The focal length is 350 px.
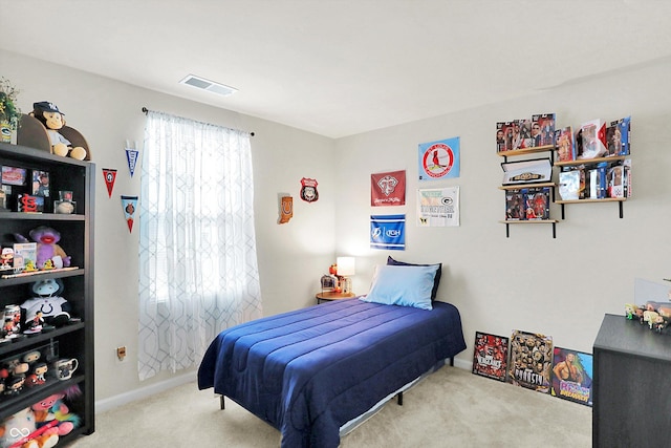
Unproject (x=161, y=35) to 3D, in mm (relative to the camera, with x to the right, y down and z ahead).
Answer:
(-1029, -1119, 2059)

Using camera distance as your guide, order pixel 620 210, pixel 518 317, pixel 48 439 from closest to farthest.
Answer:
pixel 48 439, pixel 620 210, pixel 518 317

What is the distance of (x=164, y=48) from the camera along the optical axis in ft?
7.28

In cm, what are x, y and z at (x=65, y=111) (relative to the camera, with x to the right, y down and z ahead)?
(-192, -80, 247)

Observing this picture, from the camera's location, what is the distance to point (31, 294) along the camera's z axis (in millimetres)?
2213

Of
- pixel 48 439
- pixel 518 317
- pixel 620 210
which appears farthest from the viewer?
pixel 518 317

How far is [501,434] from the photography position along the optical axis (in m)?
2.26

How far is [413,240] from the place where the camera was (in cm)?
378

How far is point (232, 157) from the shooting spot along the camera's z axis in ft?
11.1

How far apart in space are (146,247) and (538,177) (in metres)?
3.24

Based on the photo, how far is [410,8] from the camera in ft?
5.94

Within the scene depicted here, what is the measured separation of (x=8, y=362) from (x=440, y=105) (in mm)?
3666

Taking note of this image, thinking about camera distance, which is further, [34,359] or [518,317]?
[518,317]

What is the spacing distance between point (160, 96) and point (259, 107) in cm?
85

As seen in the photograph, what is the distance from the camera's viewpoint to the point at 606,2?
176cm

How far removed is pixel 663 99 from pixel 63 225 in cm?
423

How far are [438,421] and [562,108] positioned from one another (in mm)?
2625

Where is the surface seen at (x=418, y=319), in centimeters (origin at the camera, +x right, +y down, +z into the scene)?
(70, 80, 290)

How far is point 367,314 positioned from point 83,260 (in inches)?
84.4

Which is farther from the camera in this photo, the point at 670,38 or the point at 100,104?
the point at 100,104

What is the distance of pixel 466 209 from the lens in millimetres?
3395

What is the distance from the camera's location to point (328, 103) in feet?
10.6

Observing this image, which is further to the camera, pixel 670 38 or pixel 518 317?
pixel 518 317
